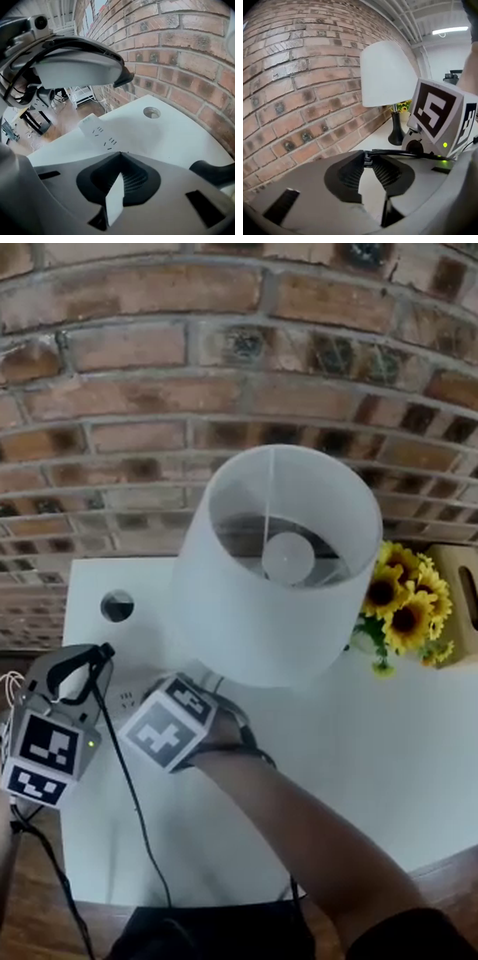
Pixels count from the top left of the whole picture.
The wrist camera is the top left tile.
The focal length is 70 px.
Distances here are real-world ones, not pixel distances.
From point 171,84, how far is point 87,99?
1.87 m

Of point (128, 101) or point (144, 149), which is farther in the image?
point (128, 101)

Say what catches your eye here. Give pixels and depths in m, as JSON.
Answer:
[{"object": "white power strip", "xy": [95, 131], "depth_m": 0.151}]

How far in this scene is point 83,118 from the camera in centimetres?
136.7

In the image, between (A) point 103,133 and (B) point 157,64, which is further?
(B) point 157,64

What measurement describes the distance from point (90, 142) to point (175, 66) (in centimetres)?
30.8

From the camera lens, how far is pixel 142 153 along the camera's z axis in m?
0.13

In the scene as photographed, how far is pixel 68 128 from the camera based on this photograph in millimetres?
1221

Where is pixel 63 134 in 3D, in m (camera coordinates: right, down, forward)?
(-1.047, 0.322, 1.132)

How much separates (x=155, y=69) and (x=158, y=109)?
0.15 meters

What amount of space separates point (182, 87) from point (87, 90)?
88.81 inches

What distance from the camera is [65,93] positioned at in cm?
227.2

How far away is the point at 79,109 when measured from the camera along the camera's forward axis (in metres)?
1.60

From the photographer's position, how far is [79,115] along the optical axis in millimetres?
1432

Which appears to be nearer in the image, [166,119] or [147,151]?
[147,151]

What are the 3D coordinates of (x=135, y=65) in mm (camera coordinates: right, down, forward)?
(81, -246, 273)

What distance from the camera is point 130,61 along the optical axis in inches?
11.19

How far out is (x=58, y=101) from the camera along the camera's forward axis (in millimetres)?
2175
